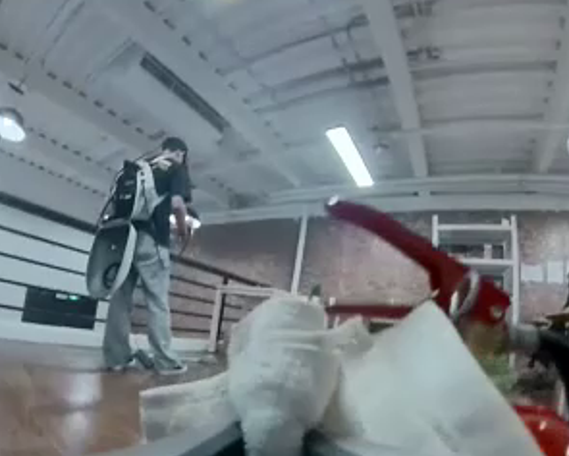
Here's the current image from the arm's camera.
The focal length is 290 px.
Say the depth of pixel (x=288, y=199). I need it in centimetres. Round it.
516cm
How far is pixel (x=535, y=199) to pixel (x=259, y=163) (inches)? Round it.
161in
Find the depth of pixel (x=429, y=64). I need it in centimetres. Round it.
263cm
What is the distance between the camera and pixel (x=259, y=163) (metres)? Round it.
4.59m
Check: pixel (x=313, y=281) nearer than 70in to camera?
no
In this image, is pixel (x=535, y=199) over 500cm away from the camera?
no
